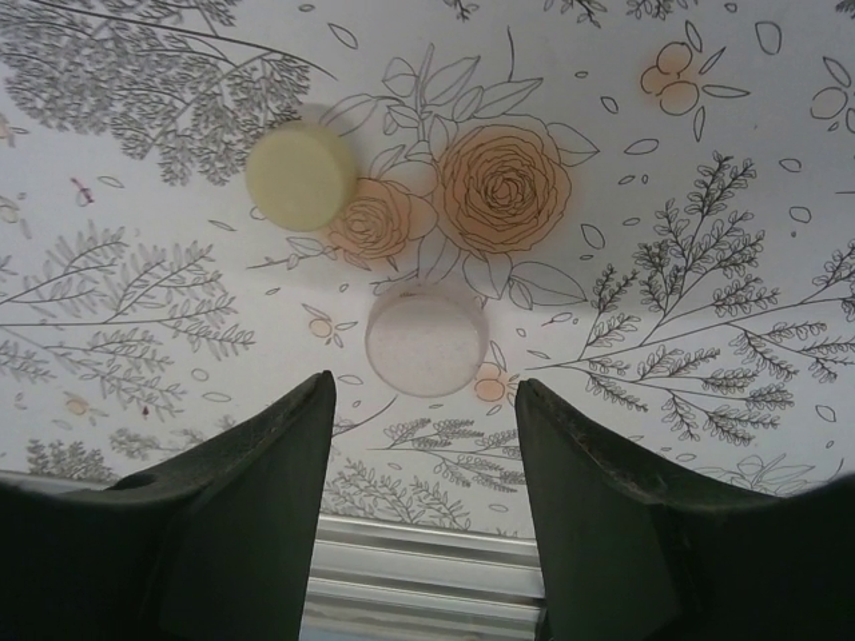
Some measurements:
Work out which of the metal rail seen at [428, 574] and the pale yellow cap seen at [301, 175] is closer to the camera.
The pale yellow cap
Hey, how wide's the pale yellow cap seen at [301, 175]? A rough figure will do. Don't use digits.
One inch
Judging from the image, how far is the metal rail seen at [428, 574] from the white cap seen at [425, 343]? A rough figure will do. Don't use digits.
Five inches
